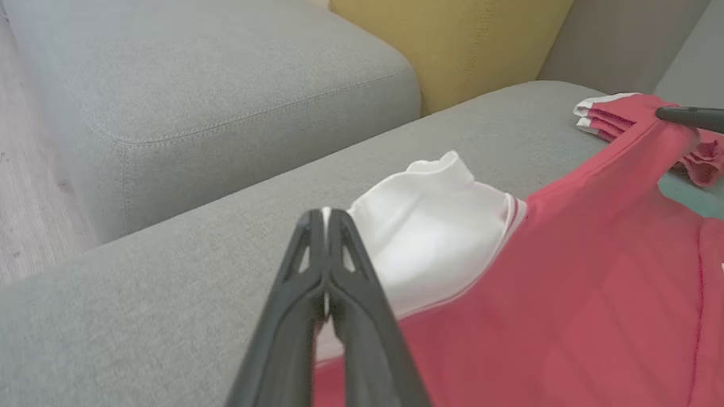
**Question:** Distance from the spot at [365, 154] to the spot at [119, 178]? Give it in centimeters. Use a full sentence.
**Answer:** In the real scene, the spot at [119, 178] and the spot at [365, 154] are separated by 29.2 centimetres, point to point.

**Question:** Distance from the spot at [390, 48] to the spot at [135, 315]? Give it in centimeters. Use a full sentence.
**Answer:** In the real scene, the spot at [135, 315] and the spot at [390, 48] are separated by 62.2 centimetres, point to point.

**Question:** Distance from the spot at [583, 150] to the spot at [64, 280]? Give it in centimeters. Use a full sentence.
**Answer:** In the real scene, the spot at [64, 280] and the spot at [583, 150] are separated by 51.6 centimetres, point to point.

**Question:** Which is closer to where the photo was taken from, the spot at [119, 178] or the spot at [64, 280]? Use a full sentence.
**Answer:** Between the spot at [119, 178] and the spot at [64, 280], the one that comes first in depth is the spot at [64, 280].

